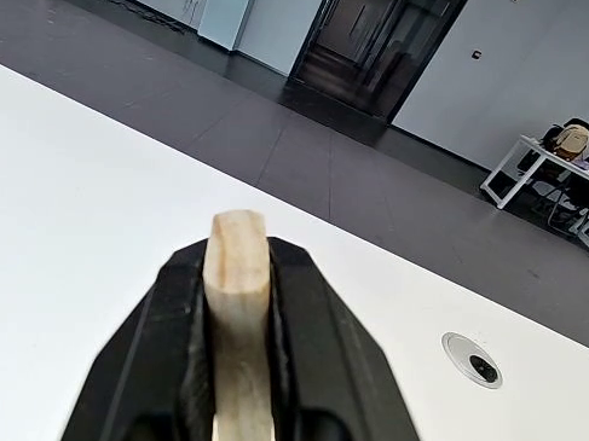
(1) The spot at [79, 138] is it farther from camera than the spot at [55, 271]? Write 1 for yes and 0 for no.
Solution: 1
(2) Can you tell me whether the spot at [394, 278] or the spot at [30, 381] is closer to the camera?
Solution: the spot at [30, 381]
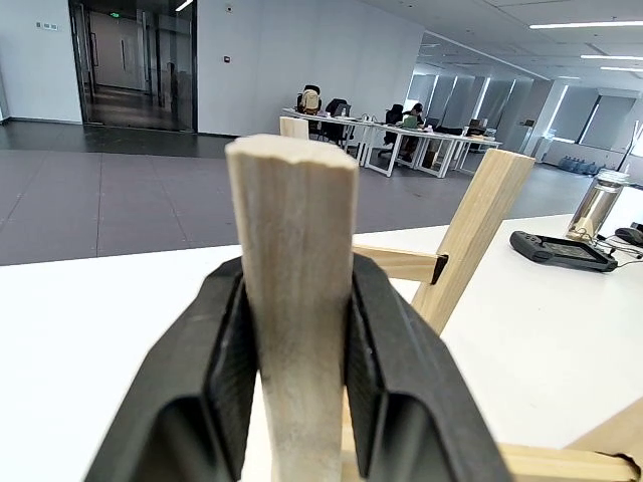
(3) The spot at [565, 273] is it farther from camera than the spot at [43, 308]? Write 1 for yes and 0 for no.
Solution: 1
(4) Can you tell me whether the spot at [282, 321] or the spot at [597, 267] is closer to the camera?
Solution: the spot at [282, 321]
